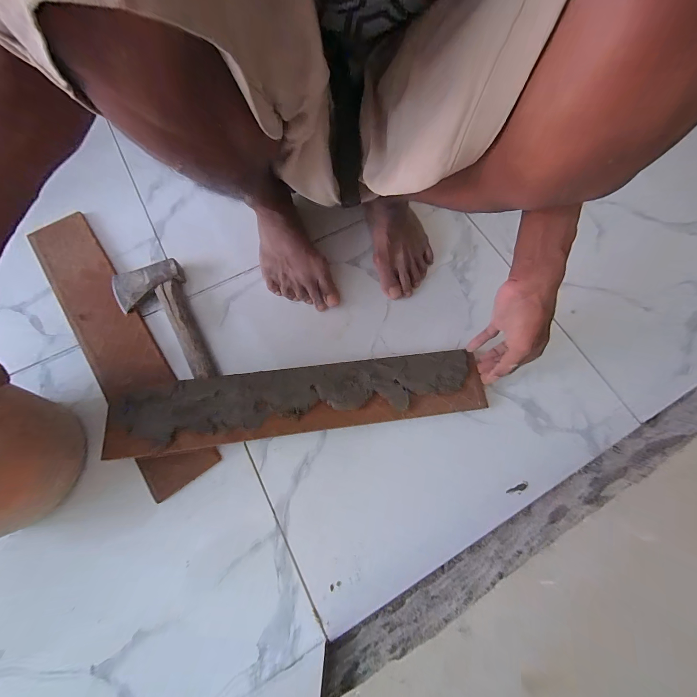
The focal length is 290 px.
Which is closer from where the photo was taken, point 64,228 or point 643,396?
point 643,396

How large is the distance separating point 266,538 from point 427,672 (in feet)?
0.695

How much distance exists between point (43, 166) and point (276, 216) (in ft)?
0.802

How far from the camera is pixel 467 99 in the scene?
0.161 meters

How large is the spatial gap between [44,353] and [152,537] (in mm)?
320

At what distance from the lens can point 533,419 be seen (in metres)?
0.419

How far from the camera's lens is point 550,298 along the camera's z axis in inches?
12.19

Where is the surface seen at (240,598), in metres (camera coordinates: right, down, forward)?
(-0.126, 0.293, 0.345)

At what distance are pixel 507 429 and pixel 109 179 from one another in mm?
807

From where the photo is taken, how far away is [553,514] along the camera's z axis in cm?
35.6

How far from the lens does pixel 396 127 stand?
0.224 m

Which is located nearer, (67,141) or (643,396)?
(67,141)

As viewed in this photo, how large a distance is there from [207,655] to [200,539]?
0.114 m

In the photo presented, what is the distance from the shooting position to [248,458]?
394mm

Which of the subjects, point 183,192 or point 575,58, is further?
point 183,192

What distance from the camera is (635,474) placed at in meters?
0.330

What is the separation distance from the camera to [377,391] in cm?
39.7

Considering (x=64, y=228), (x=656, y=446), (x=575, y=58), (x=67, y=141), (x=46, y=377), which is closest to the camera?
(x=575, y=58)

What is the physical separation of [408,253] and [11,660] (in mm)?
691

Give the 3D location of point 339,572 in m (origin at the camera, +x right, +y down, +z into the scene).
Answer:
(-0.011, 0.270, 0.355)

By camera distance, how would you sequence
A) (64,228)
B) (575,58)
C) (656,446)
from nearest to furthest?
(575,58) → (656,446) → (64,228)

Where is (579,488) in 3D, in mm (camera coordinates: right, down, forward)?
(293, 178, 373)

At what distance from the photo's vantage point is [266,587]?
0.349 m
